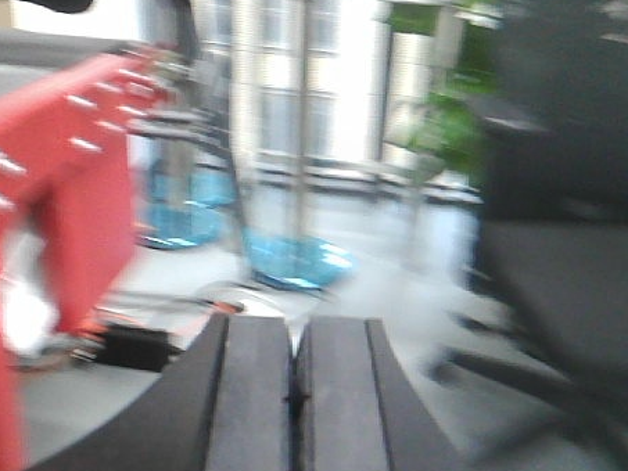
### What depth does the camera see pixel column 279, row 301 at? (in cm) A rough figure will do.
190 cm

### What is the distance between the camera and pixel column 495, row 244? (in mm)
1261 mm

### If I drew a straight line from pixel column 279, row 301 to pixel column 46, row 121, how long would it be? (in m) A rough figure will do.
1.25 m

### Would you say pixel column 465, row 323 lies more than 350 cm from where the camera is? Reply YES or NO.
NO

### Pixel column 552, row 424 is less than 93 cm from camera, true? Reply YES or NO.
NO

